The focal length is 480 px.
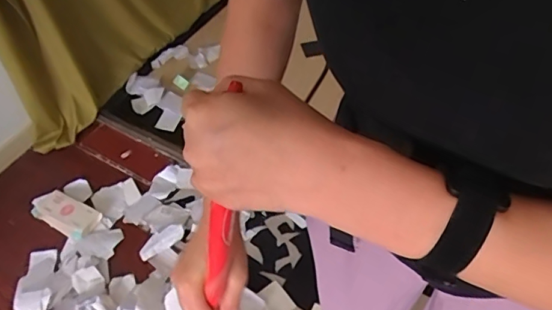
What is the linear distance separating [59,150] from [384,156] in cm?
172.8

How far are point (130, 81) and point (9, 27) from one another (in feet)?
1.66

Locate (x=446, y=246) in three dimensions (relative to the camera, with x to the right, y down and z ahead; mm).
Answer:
(92, 50, 259)

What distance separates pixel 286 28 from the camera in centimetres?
50.9

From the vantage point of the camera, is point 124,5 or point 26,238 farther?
point 124,5

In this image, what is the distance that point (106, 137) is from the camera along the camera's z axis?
1779mm

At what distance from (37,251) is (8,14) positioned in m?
0.74

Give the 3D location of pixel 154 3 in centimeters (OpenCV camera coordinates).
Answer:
(-48.5, -60.5, 191.0)

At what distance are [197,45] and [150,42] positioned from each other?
0.652 ft

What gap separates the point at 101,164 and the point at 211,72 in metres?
0.57

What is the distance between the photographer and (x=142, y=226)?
1.53 metres

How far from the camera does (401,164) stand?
0.26 meters

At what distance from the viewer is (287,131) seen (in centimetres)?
27.1

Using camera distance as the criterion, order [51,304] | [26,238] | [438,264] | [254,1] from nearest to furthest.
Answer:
[438,264] < [254,1] < [51,304] < [26,238]

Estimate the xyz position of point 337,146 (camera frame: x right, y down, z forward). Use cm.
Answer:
(3.4, -0.5, 26.6)

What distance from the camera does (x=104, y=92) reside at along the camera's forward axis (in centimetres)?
186.1

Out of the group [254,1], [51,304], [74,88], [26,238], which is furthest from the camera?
[74,88]

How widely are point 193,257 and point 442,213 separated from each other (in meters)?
0.30

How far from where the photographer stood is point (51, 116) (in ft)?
5.67

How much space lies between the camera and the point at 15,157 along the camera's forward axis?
1739 millimetres

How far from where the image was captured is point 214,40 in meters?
2.17

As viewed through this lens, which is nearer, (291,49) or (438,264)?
(438,264)

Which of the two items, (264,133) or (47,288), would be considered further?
(47,288)
